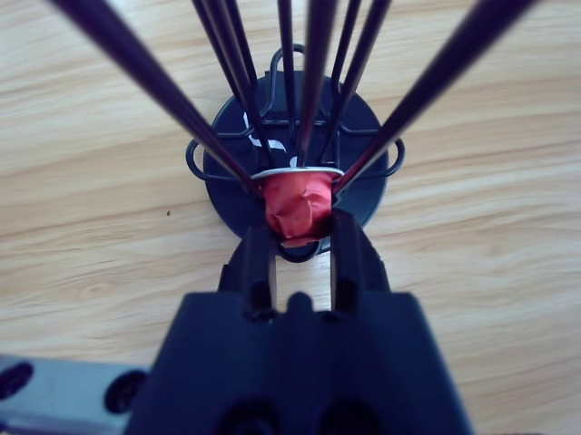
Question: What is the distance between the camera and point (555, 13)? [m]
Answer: I'd estimate 0.172 meters.

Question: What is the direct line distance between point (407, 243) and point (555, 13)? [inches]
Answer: 7.6 inches or so.

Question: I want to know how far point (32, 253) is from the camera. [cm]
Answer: It's 16.6 centimeters away.

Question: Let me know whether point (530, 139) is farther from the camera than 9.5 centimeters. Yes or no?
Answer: yes

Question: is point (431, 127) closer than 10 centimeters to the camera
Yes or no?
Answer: no

